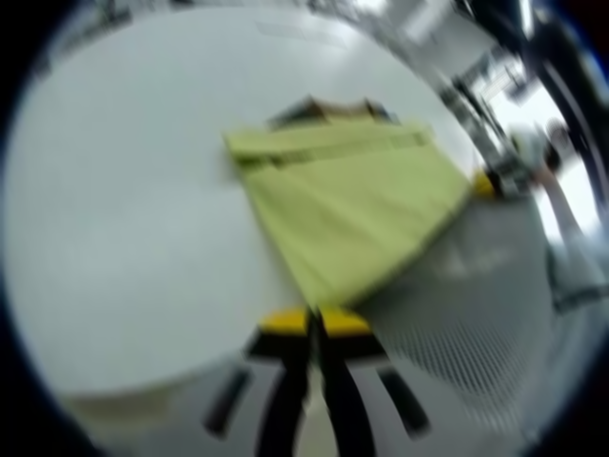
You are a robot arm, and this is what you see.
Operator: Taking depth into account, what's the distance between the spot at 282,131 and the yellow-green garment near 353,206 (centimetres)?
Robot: about 9.9 cm
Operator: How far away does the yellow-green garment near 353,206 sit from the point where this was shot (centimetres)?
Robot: about 18.2 cm
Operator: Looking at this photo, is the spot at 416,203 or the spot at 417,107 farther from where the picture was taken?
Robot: the spot at 417,107
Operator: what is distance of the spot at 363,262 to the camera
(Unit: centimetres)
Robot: about 15.8 cm
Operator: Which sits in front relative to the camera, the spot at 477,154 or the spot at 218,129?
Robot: the spot at 218,129
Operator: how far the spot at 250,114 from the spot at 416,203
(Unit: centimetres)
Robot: about 21.7 cm
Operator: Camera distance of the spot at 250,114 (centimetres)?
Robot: about 18.9 cm
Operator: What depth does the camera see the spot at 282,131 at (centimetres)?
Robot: about 18.0 cm
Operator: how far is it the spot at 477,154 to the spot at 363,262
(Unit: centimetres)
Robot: about 76.0 cm
